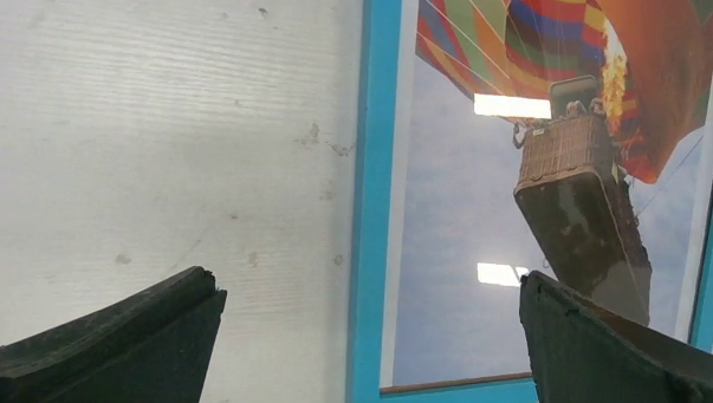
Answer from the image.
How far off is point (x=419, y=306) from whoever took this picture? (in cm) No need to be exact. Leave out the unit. 37
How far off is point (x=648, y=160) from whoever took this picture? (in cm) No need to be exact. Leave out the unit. 41
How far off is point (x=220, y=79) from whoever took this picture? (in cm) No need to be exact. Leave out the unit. 32
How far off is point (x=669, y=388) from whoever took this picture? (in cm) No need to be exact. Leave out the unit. 7
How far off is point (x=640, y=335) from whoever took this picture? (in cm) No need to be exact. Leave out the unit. 9
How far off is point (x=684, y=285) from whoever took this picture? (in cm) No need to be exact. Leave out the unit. 44
